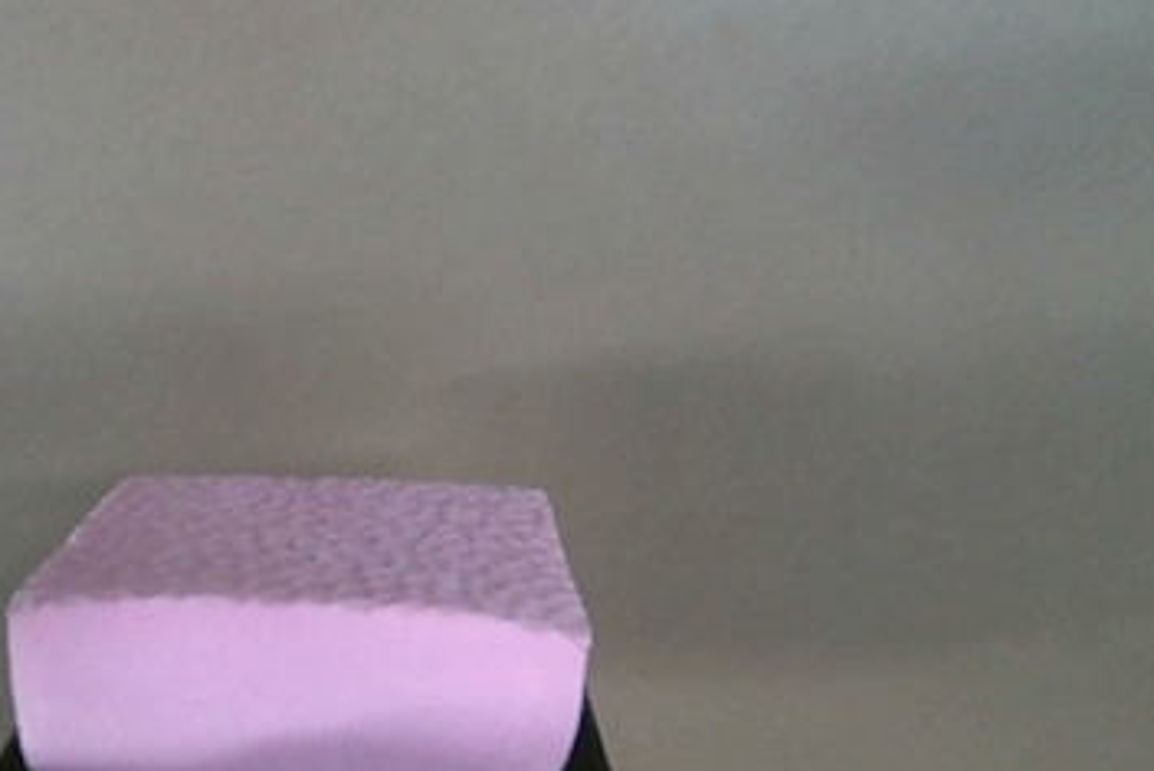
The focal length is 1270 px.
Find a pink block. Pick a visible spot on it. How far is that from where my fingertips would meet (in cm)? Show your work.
Where the fingertips would meet: pixel (313, 717), depth ≈ 16.4 cm
Pink block: pixel (299, 693), depth ≈ 12.2 cm
Forward = object depth - fingertip depth = 12.2 - 16.4 = -4.2 cm
Right of the fingertips ≈ 0.1 cm
Down from the fingertips ≈ -1.8 cm
Total distance = sqrt(forward^2 + right^2 + down^2) = sqrt((-4.2)^2 + 0.1^2 + (-1.8)^2) = 4.6 cm
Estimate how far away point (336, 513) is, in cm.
15.6
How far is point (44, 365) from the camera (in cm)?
27.0
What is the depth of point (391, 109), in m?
0.264
